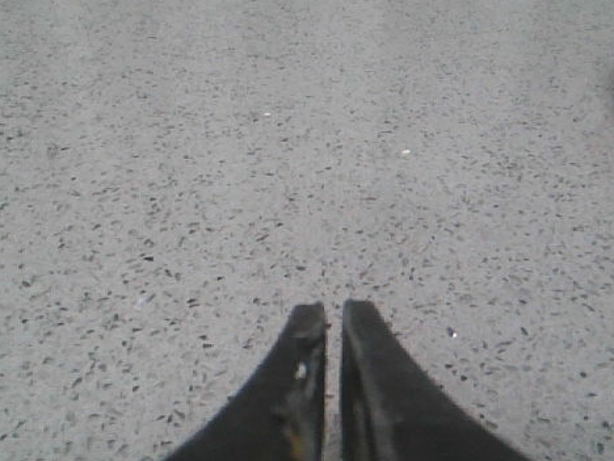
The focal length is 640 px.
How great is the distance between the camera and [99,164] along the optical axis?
0.24 metres

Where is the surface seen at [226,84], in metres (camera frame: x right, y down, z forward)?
(-0.037, -0.067, 0.294)

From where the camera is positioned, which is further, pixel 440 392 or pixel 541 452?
pixel 541 452

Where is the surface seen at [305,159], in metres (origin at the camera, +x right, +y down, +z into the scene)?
(-0.001, -0.027, 0.246)

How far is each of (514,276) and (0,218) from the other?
163 millimetres

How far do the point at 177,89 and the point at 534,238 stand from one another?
16.6 cm

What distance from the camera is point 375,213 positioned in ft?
0.72

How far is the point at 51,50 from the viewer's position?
31.7 cm

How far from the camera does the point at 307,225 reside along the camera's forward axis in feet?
0.70

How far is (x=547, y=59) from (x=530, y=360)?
0.685 ft

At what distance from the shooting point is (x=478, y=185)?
0.23 meters

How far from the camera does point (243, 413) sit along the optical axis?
7.8 centimetres

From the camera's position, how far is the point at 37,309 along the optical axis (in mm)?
181

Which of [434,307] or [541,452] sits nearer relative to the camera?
[541,452]

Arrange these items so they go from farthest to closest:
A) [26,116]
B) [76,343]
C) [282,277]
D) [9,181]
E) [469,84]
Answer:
[469,84], [26,116], [9,181], [282,277], [76,343]

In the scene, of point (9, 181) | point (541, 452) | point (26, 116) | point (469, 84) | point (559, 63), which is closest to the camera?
point (541, 452)

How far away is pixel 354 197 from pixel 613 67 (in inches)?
7.19

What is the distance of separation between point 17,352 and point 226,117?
0.13m

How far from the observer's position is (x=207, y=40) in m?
0.34

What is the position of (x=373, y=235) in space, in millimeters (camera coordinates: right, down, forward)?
(22, 2, 210)

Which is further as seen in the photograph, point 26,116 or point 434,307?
point 26,116

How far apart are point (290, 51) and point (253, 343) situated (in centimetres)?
19.5

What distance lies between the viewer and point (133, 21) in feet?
1.15
